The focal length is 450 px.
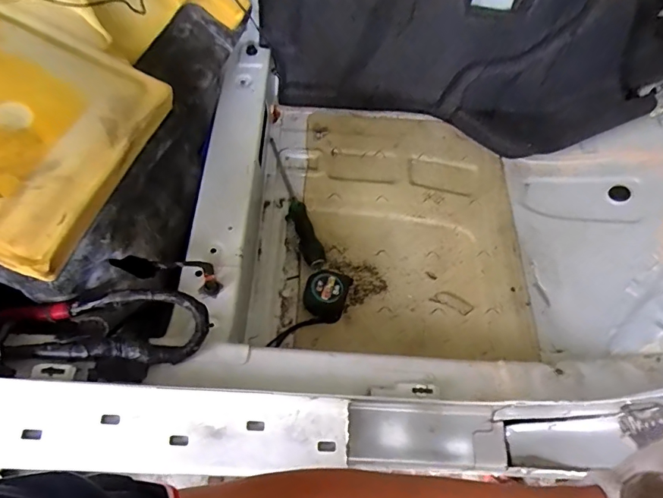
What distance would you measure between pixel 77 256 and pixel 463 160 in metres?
0.638

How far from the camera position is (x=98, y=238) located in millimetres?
520

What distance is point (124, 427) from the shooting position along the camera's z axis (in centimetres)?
48.4

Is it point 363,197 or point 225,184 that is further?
point 363,197

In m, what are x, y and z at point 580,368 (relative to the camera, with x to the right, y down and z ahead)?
(0.312, 0.149, 0.564)

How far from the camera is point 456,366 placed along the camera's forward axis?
1.807 feet

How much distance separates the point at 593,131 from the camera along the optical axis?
0.786m

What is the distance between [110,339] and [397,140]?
0.584m

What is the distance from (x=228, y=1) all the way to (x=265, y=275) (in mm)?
469

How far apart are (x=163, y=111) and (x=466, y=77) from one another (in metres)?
0.528

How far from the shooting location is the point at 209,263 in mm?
601

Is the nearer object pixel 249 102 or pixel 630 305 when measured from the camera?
pixel 630 305

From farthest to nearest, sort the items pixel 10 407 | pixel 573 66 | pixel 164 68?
1. pixel 573 66
2. pixel 164 68
3. pixel 10 407

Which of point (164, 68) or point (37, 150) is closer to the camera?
point (37, 150)

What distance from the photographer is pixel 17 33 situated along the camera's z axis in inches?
21.82

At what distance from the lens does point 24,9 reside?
56.0 centimetres

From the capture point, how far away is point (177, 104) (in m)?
0.610

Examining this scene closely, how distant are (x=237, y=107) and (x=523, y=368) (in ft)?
1.931

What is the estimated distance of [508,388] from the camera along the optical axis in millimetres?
537

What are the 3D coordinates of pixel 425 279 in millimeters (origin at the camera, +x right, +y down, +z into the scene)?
(151, 49, 720)

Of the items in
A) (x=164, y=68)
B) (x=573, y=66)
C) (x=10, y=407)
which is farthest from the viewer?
(x=573, y=66)

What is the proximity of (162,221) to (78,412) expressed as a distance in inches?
10.55

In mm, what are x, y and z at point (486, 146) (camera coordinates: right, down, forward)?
(286, -190, 832)
